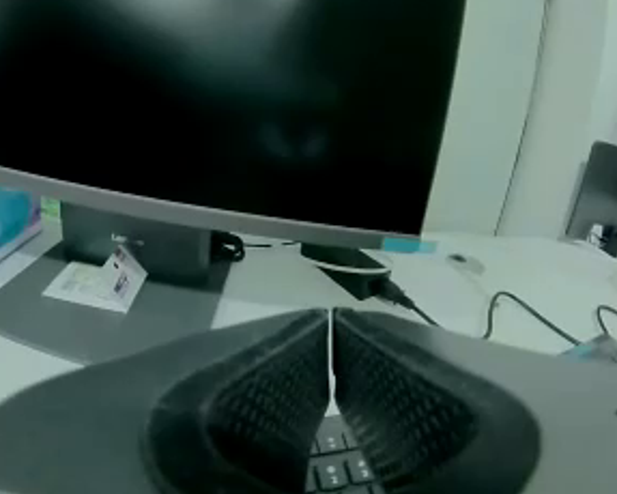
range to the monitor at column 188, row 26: 18.1 centimetres.
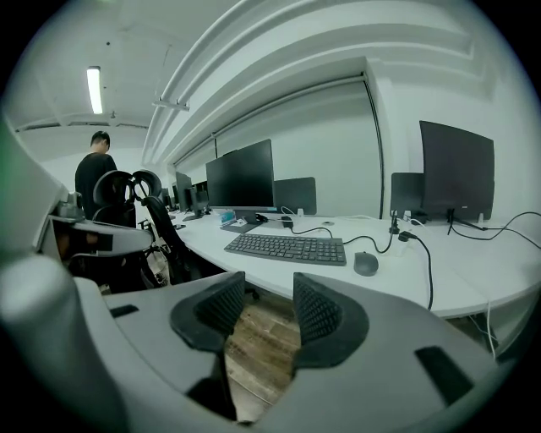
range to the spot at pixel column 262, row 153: 54.4 centimetres.
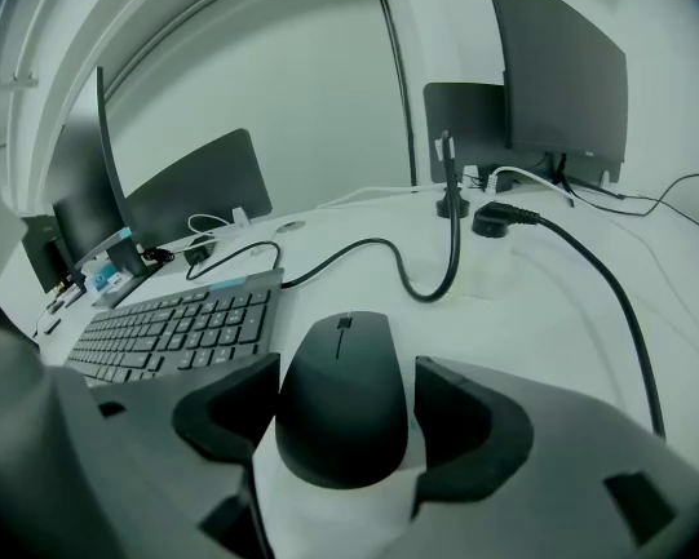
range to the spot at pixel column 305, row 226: 37.8 centimetres.
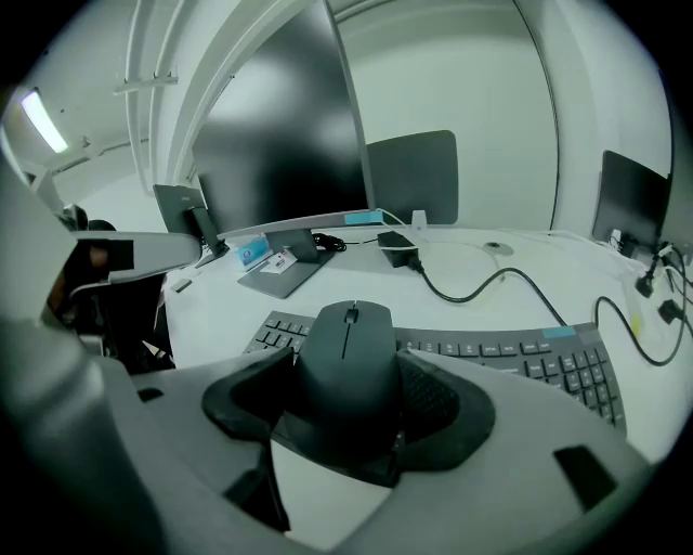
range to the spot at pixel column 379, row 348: 10.4 centimetres.
